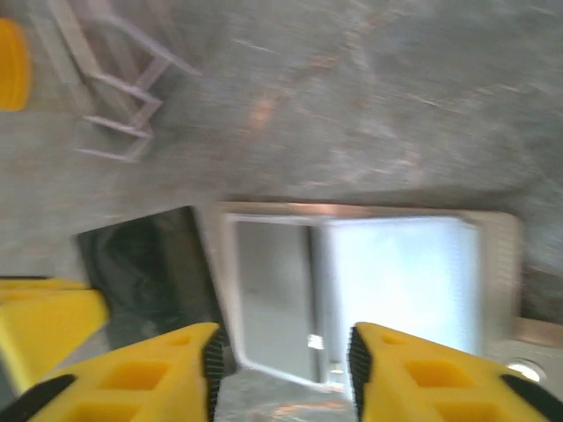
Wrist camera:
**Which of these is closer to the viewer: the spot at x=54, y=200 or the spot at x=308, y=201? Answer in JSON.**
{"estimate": "spot at x=308, y=201"}

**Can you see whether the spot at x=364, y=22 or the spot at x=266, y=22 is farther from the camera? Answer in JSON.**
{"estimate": "spot at x=266, y=22"}

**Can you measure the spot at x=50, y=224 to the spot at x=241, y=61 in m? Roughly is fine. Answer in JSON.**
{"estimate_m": 0.31}

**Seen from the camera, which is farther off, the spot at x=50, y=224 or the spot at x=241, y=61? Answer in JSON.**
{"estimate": "spot at x=50, y=224"}

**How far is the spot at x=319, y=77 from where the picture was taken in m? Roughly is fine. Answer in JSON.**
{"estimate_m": 0.17}

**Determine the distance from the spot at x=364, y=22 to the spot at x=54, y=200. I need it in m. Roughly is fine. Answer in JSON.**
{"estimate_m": 0.35}

